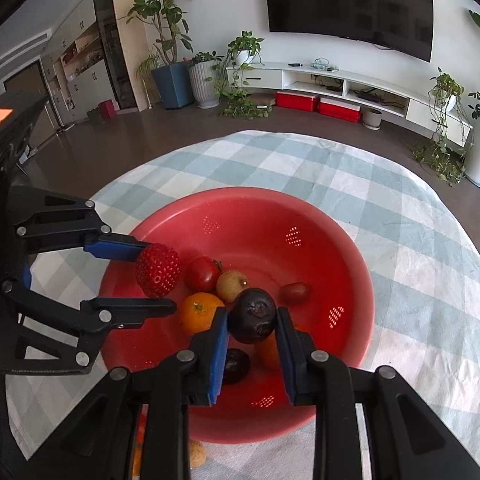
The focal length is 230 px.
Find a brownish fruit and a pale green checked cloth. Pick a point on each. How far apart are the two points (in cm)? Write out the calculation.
Brownish fruit: pixel (232, 282), depth ≈ 17.8 cm
Pale green checked cloth: pixel (439, 315), depth ≈ 16.4 cm
Offset in the image plane ≈ 21.0 cm
Depth offset = 17.8 − 16.4 = 1.4 cm
Straight-line distance = √(offset in the image plane² + depth offset²) = √(21.0² + 1.4²) = 21.0 cm
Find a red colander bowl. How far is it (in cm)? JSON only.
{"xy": [269, 235], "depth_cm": 20.7}
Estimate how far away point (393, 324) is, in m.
0.169
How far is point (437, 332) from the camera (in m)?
0.155
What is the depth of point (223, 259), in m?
0.216
